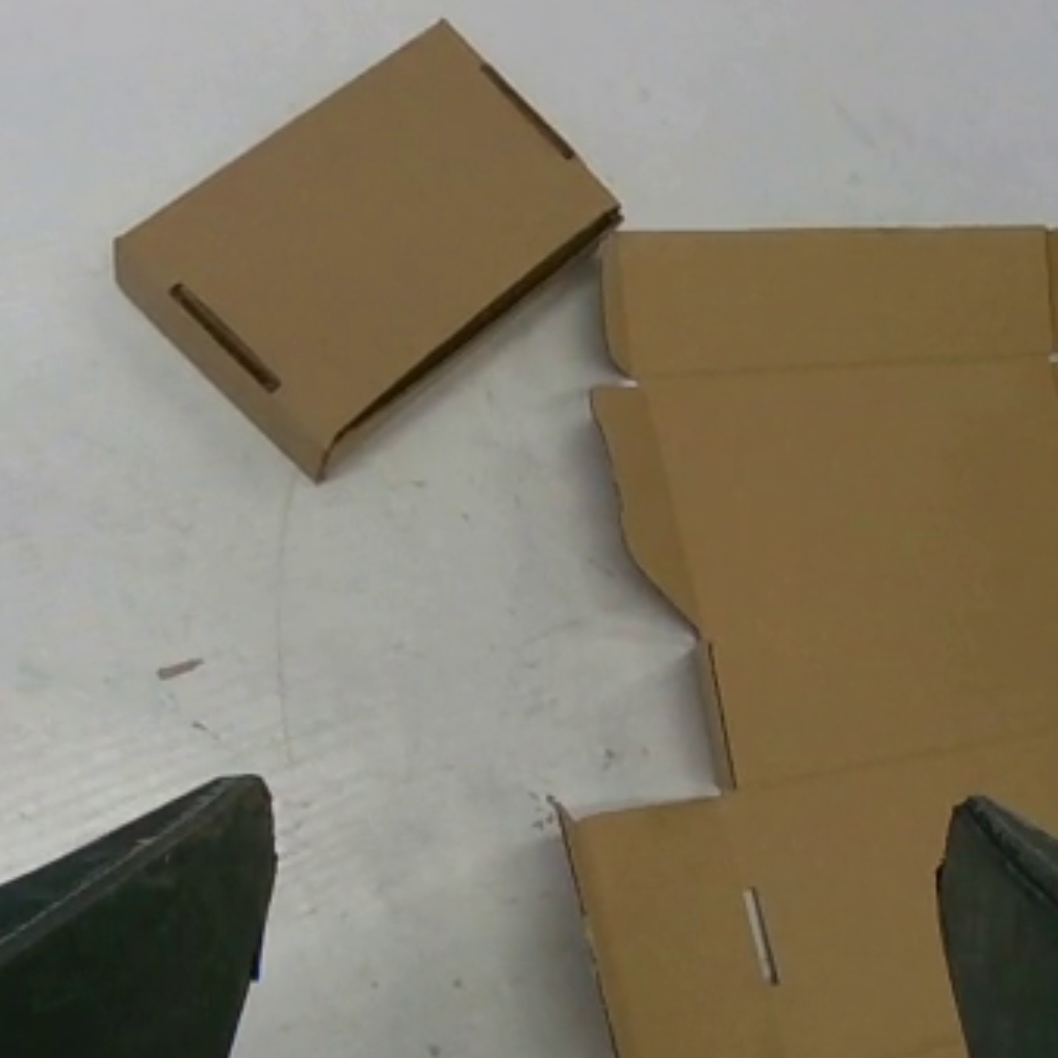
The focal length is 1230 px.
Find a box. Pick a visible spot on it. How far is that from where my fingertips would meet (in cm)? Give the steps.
Where the fingertips would meet: at (601, 817), depth ≈ 14.9 cm
Box: at (347, 254), depth ≈ 35.6 cm
Forward = object depth - fingertip depth = 35.6 - 14.9 = 20.7 cm
Right of the fingertips ≈ -8.1 cm
Down from the fingertips ≈ -14.0 cm
Distance = √(forward² + right² + down²) = √(20.7² + (-8.1)² + (-14.0)²) = 26.3 cm
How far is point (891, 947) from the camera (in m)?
0.393
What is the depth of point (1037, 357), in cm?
46.5
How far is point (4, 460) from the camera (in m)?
0.337
